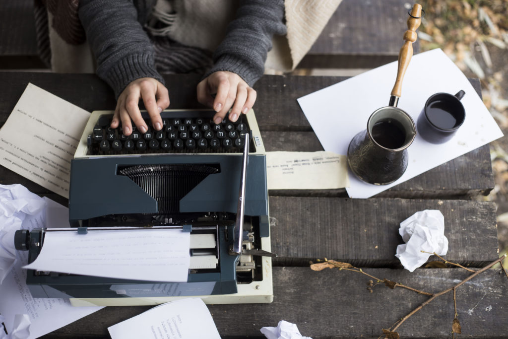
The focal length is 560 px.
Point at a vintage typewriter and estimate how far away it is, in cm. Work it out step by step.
Position in the image: (170, 197)
Endpoints: (18, 234), (266, 193)
Size in pixels = sqrt((266 - 18)^2 + (234 - 193)^2) = 251 px
True size ≈ 35.4 cm
Depth = focal length * true size / size in pixels = 560 * 35.4 / 251 = 79.0 cm
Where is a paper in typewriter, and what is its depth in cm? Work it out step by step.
Position in the image: (118, 253)
Endpoints: (23, 267), (189, 255)
Size in pixels = sqrt((189 - 23)^2 + (267 - 255)^2) = 166 px
True size ≈ 21.0 cm
Depth = focal length * true size / size in pixels = 560 * 21.0 / 166 = 70.8 cm
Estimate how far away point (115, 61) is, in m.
0.91
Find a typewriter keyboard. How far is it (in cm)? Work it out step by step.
Position in the image: (169, 136)
Endpoints: (87, 141), (249, 130)
Size in pixels = sqrt((249 - 87)^2 + (141 - 130)^2) = 162 px
True size ≈ 24.3 cm
Depth = focal length * true size / size in pixels = 560 * 24.3 / 162 = 84.0 cm
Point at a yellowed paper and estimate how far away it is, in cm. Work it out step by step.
Position in the image: (305, 170)
Endpoints: (266, 169), (346, 171)
Size in pixels = sqrt((346 - 266)^2 + (171 - 169)^2) = 80 px
True size ≈ 12.7 cm
Depth = focal length * true size / size in pixels = 560 * 12.7 / 80 = 88.9 cm
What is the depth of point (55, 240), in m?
0.73
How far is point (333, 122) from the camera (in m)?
0.92
